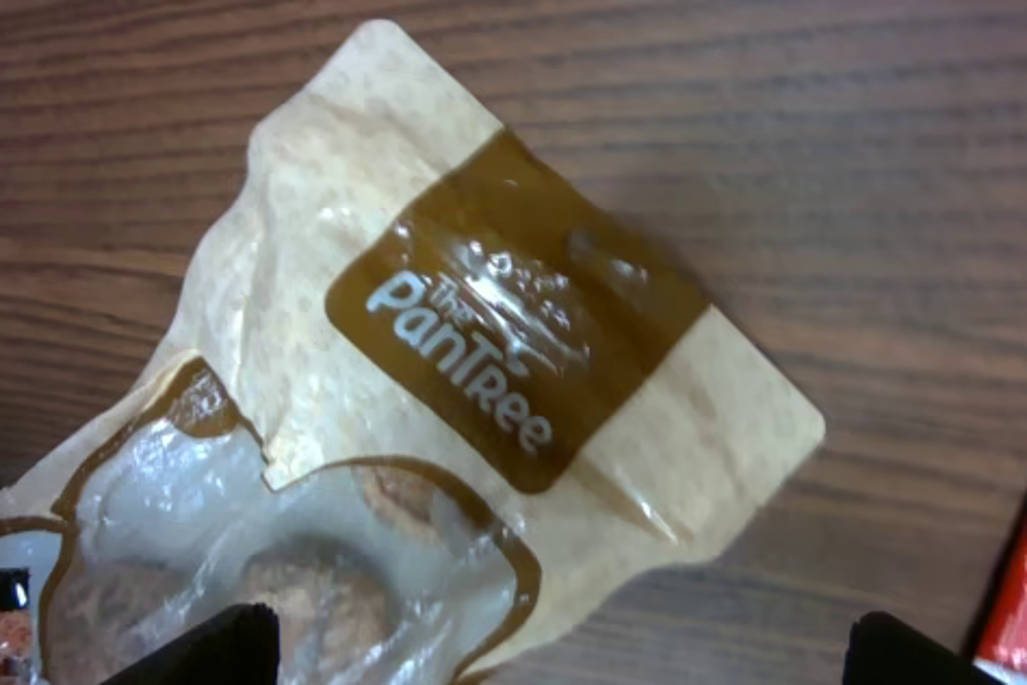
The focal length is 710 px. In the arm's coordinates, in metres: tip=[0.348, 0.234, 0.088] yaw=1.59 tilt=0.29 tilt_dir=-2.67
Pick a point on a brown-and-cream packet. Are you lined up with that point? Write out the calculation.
Brown-and-cream packet: at (453, 421)
Spot straight below the gripper: (606, 486)
Offset right in the picture ≈ -0.035 m
Offset up in the picture ≈ 0.015 m
Picture right, in the arm's axes = (cos(yaw), sin(yaw)) = (cos(1.59), sin(1.59)) = (-0.019, 1.000)
Picture up, in the arm's axes = (-sin(yaw), cos(yaw)) = (-1.000, -0.019)
Move = offset right · picture right + offset up · picture up = -0.035 · (-0.019, 1.000) + 0.015 · (-1.000, -0.019) = (-0.014, -0.035) m
Goal = tip + move = (0.348, 0.234) + (-0.014, -0.035) = (0.334, 0.199) m
Distance to move = √((-0.014)² + (-0.035)²) = 0.038 m
Lined up (within 0.02 m)? 0.038 ≥ 0.02, so no
